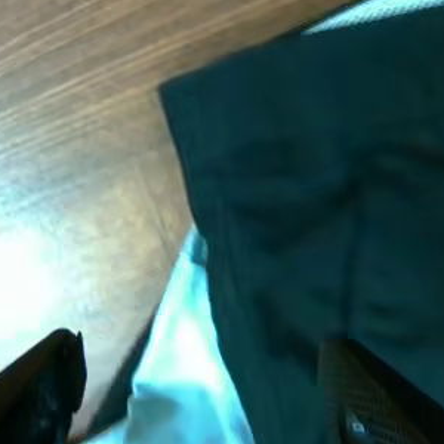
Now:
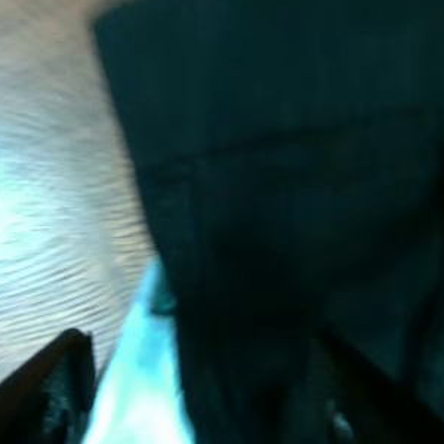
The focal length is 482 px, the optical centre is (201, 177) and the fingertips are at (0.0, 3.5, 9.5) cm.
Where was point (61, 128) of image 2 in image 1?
[137, 151]
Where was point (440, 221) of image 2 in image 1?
[351, 200]
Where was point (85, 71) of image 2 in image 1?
[154, 118]
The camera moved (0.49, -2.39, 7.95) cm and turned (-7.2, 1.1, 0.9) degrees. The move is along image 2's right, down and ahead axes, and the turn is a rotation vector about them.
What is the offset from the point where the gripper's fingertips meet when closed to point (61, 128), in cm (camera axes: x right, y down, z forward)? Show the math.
In image 1: (137, 151)
Lens distortion: small
With the camera's turn undone = (137, 151) rotated by (7.2, -1.1, -0.9) degrees = (126, 90)
Parallax in x = 126 − 61 = 65 px
Pixels from centre = 126 − 201 = -75 px
Depth = (focal length × move right − pixels from centre × move ahead) ÷ parallax = (482 × 0.49 − (-75) × 7.95) ÷ 65 = (236.18 − (-596.25)) ÷ 65 = 832.43 ÷ 65 = 12.8 cm
Right of the camera = (x − centre x) × depth ÷ focal length = (61 − 201) × 12.8 ÷ 482 = -3.7 cm
Down from the camera = (y − centre y) × depth ÷ focal length = (128 − 177) × 12.8 ÷ 482 = -1.3 cm
Offset = (right, down, depth) − fingertips = (-3.7, -1.3, 12.8) − (0.0, 3.5, 9.5) = (-3.7, -4.8, 3.3) cm
Between the fingers? no
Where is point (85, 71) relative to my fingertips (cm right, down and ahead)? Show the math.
In image 1: (154, 118)
Lens distortion: small
With the camera's turn undone = (154, 118) rotated by (7.2, -1.1, -0.9) degrees = (142, 56)
Parallax in x = 142 − 85 = 57 px
Pixels from centre = 142 − 201 = -59 px
Depth = (focal length × move right − pixels from centre × move ahead) ÷ parallax = (482 × 0.49 − (-59) × 7.95) ÷ 57 = (236.18 − (-469.05)) ÷ 57 = 705.23 ÷ 57 = 12.4 cm
Right of the camera = (x − centre x) × depth ÷ focal length = (85 − 201) × 12.4 ÷ 482 = -3.0 cm
Down from the camera = (y − centre y) × depth ÷ focal length = (71 − 177) × 12.4 ÷ 482 = -2.7 cm
Offset = (right, down, depth) − fingertips = (-3.0, -2.7, 12.4) − (0.0, 3.5, 9.5) = (-3.0, -6.2, 2.9) cm
Between the fingers? no
